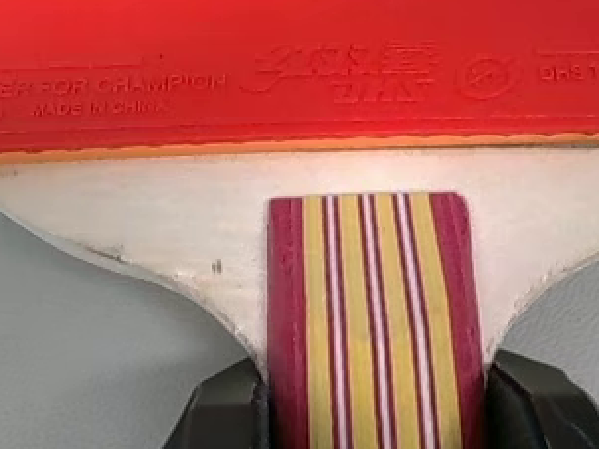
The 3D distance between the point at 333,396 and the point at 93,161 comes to 4 centimeters.
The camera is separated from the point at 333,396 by 8 centimeters.
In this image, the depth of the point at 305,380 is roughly 8 centimeters.
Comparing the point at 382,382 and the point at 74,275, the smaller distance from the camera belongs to the point at 382,382.
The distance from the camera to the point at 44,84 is 11 centimeters.
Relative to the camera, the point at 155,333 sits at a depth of 11 centimeters.
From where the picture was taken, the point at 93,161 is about 10 centimeters away.
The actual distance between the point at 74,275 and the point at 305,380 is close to 5 centimeters.
